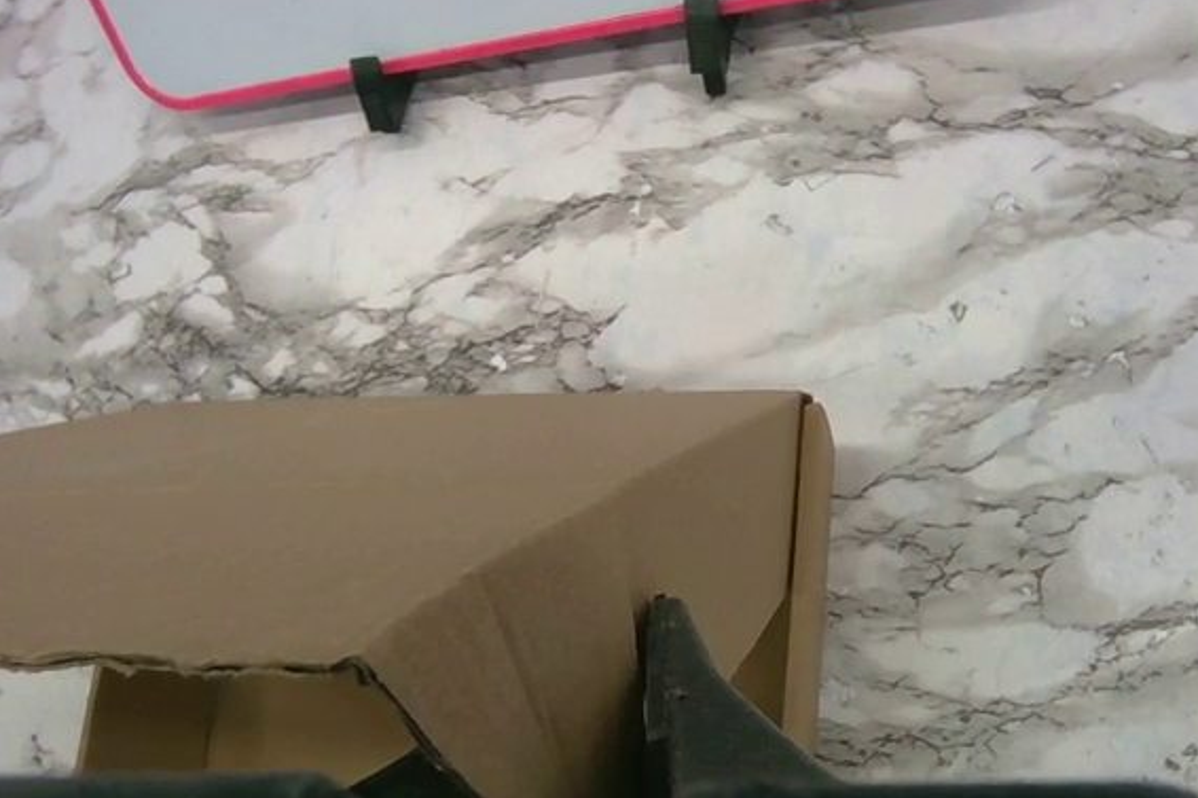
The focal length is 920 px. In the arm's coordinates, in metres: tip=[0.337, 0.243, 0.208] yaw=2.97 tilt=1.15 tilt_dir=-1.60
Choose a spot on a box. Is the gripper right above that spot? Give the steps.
Box: pixel (343, 576)
Going straight down, the gripper lands at: (631, 619)
Error right in the picture: about -0.007 m
Error up in the picture: about -0.003 m
Picture right, in the arm's axes = (cos(yaw), sin(yaw)) = (cos(2.97), sin(2.97)) = (-0.985, 0.171)
Picture up, in the arm's axes = (-sin(yaw), cos(yaw)) = (-0.171, -0.985)
Move = error right * picture right + error up * picture up = -0.007 * (-0.985, 0.171) + (-0.003) * (-0.171, -0.985) = (0.007, 0.002) m
Target = tip + move = (0.337, 0.243) + (0.007, 0.002) = (0.344, 0.245) m
Length of the move = sqrt(0.007^2 + 0.002^2) = 0.007 m
Lined up (within 0.02 m)? 0.007 < 0.02, so yes
